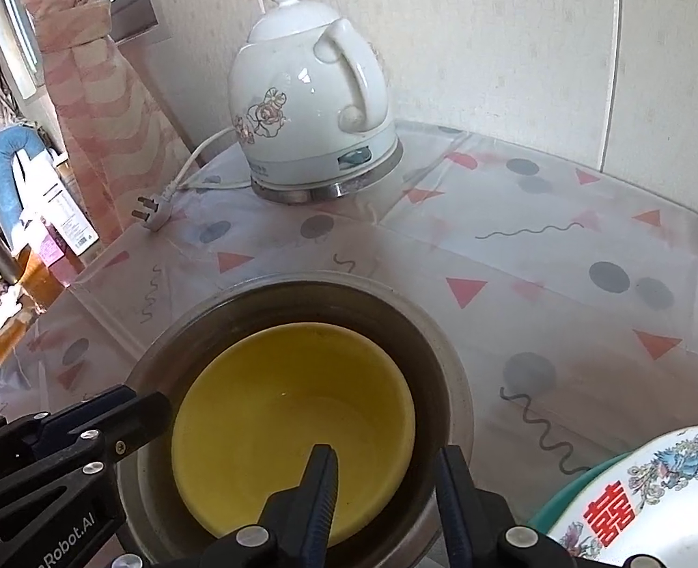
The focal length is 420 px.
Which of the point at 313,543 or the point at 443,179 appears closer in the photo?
the point at 313,543

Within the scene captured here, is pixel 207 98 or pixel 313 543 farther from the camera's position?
pixel 207 98

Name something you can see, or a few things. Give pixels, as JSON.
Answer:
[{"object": "teal bowl", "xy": [566, 497]}]

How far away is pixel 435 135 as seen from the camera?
0.420m

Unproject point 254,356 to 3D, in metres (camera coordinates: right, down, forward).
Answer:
(-0.051, 0.038, 0.218)

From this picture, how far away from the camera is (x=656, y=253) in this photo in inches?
10.18

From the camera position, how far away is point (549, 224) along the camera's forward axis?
0.979 feet

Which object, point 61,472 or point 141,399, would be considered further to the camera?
point 141,399

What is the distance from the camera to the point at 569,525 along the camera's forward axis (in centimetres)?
11.5

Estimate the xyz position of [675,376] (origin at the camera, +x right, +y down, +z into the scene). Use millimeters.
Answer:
(193, 48, 189)

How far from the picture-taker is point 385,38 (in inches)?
15.42

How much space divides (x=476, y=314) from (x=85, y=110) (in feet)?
1.721

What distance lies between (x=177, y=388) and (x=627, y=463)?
22.2 cm

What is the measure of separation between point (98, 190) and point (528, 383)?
2.071ft

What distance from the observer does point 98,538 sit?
8.3 centimetres

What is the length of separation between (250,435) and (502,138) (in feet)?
1.199

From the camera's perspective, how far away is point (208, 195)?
43.0 cm

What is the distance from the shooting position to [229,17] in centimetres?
47.4
